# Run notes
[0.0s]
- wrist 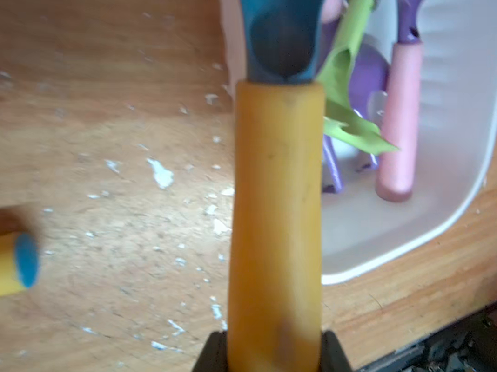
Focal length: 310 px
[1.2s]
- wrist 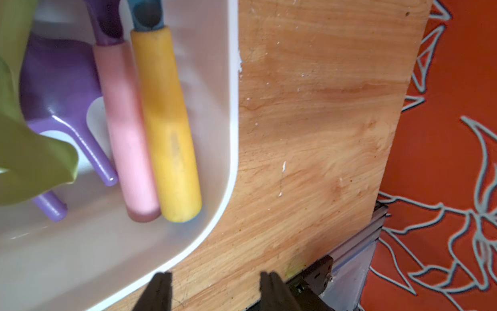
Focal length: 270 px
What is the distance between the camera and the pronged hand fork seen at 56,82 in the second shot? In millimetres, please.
110 millimetres

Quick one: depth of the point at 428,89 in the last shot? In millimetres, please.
515 millimetres

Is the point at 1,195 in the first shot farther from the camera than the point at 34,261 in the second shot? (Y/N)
Y

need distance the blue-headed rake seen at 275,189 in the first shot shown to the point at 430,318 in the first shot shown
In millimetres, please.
392 millimetres

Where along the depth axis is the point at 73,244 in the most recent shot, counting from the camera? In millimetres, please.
146 millimetres

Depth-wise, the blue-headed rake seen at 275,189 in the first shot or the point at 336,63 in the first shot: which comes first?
the blue-headed rake seen at 275,189 in the first shot

